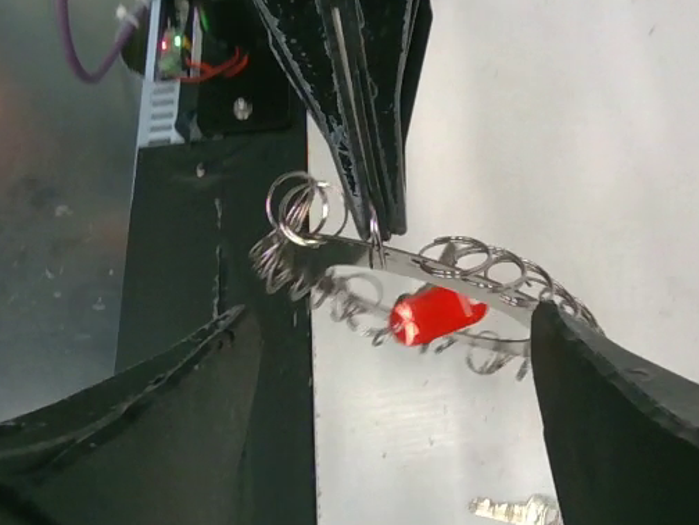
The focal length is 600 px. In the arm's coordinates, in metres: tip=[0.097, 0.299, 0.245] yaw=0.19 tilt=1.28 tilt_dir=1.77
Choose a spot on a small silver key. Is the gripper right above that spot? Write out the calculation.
Small silver key: pixel (534, 514)
Where the gripper would land: (412, 426)
Error right in the image: about 0.071 m
Error up in the image: about -0.050 m
Image right, in the arm's axes = (cos(yaw), sin(yaw)) = (cos(0.19), sin(0.19)) = (0.982, 0.189)
Image up, in the arm's axes = (-sin(yaw), cos(yaw)) = (-0.189, 0.982)
Move = error right * image right + error up * image up = 0.071 * (0.982, 0.189) + (-0.050) * (-0.189, 0.982) = (0.079, -0.036) m
Target = tip + move = (0.097, 0.299) + (0.079, -0.036) = (0.176, 0.263) m
Length of the move = sqrt(0.079^2 + (-0.036)^2) = 0.087 m
Lined up (within 0.02 m)? 0.087 >= 0.02, so no
